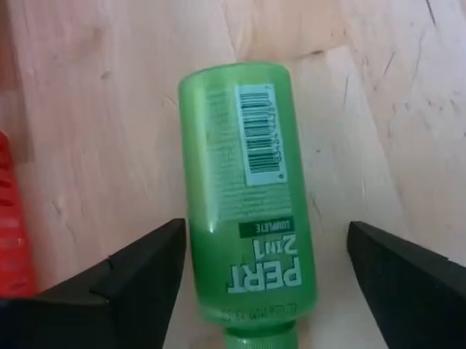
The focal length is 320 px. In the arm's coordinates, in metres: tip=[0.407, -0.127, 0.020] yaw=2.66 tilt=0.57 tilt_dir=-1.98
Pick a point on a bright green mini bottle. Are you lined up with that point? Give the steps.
Bright green mini bottle: at (244, 185)
Where the gripper would land: (268, 232)
Error right in the picture: about -0.006 m
Error up in the picture: about 0.012 m
Picture right, in the arm's axes = (cos(yaw), sin(yaw)) = (cos(2.66), sin(2.66)) = (-0.886, 0.463)
Picture up, in the arm's axes = (-sin(yaw), cos(yaw)) = (-0.463, -0.886)
Move = error right * picture right + error up * picture up = -0.006 * (-0.886, 0.463) + 0.012 * (-0.463, -0.886) = (0.000, -0.013) m
Goal = tip + move = (0.407, -0.127) + (0.000, -0.013) = (0.407, -0.140) m
Length of the move = sqrt(0.000^2 + (-0.013)^2) = 0.013 m
Lined up (within 0.02 m)? 0.013 < 0.02, so yes
